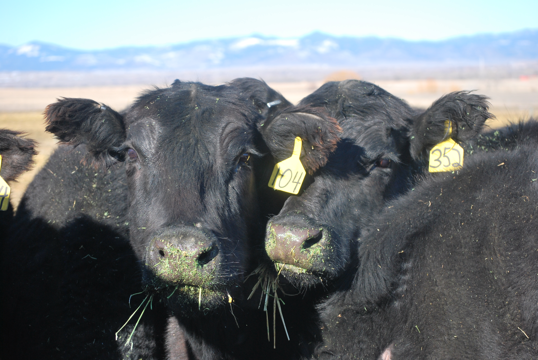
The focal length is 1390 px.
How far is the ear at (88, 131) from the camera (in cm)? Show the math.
Edges: (45, 108), (123, 156)
Real span ≈ 18.8 cm
Span in pixels = √((123 - 45)² + (156 - 108)²) = 92 px
Distance from the camera = focal length × real span / span in pixels = 1390 × 18.8 / 92 = 284.0 cm
